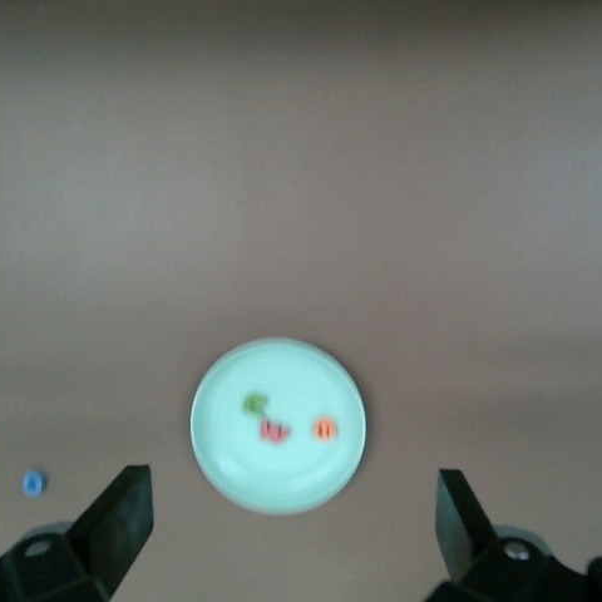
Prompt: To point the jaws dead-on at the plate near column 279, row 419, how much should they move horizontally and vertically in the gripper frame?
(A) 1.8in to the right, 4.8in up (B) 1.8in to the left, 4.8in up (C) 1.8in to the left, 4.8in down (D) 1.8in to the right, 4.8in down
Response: (C) 1.8in to the left, 4.8in down

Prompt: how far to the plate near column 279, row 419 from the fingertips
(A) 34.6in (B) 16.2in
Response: (B) 16.2in

